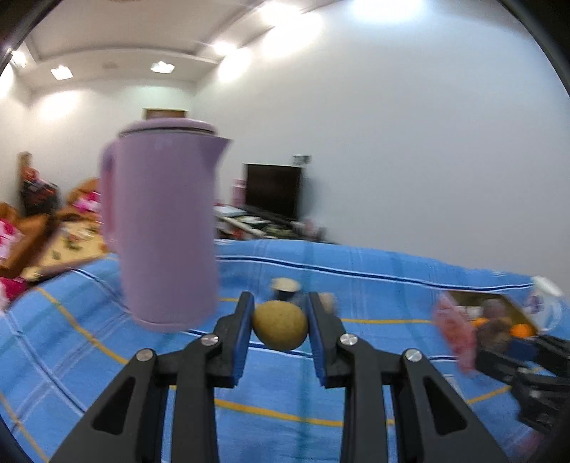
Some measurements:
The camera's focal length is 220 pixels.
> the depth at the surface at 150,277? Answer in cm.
19.7 cm.
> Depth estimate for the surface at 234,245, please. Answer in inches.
14.4 in.
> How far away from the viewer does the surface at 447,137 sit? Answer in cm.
91.0 cm.
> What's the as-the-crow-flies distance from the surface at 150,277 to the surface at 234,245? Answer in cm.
18.2 cm.
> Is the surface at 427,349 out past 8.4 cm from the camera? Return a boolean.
True
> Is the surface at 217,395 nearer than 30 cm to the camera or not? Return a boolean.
True
